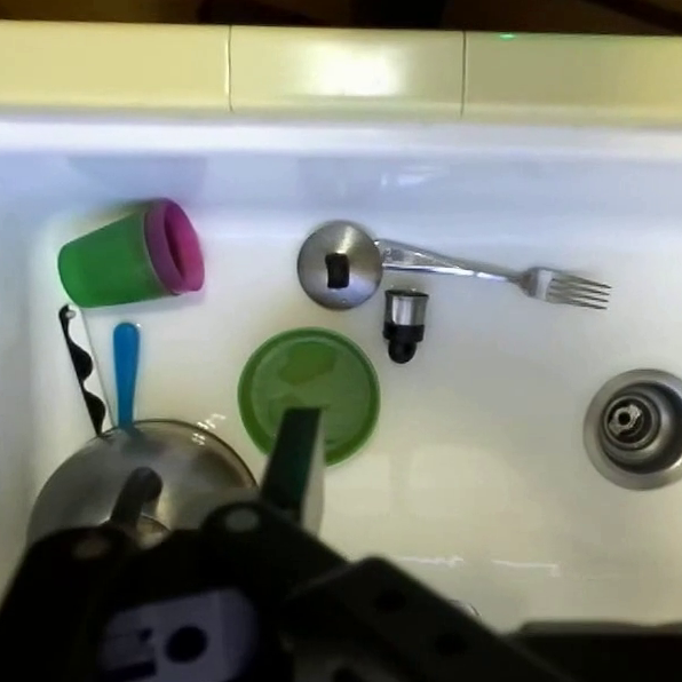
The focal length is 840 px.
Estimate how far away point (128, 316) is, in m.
0.747
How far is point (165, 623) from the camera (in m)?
0.111
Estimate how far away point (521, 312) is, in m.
0.753
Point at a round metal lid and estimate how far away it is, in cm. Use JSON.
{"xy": [336, 264], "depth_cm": 72.7}
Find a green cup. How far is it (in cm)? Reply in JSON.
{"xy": [113, 258], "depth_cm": 69.0}
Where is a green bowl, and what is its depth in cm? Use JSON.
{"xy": [310, 373], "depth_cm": 72.6}
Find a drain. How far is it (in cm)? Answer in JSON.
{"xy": [645, 431], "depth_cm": 76.9}
